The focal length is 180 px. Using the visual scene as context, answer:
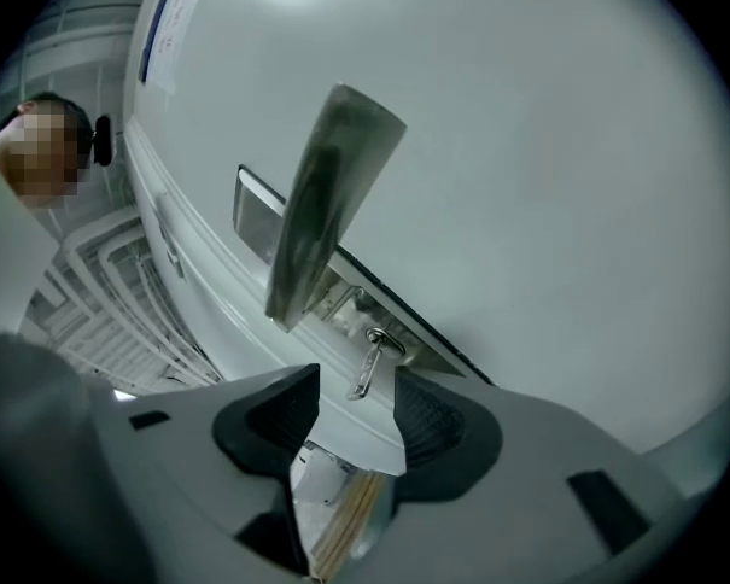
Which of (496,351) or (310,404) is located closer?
(310,404)

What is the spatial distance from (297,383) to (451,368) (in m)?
0.121

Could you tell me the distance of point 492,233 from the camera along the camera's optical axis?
8.3 cm

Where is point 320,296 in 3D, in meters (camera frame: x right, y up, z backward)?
(-0.037, -0.004, -0.148)

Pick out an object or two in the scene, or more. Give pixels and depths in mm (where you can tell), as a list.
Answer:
- pale door [517, 159]
- lock plate [260, 212]: 133 mm
- lever handle [325, 196]: 49 mm

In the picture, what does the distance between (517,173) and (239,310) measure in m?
0.337

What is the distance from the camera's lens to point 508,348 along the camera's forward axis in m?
0.114

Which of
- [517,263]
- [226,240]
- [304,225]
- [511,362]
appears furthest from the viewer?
[226,240]

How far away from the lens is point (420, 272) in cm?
11.5

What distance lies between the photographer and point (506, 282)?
0.093 m

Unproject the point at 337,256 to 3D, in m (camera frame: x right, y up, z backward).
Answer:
(-0.020, 0.026, -0.130)

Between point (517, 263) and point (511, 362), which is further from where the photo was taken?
point (511, 362)

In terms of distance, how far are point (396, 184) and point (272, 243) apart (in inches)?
4.54

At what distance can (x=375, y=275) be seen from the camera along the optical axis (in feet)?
0.429

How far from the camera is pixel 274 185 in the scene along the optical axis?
0.123m

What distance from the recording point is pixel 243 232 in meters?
0.158

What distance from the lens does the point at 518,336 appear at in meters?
0.106

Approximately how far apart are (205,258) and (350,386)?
0.979ft
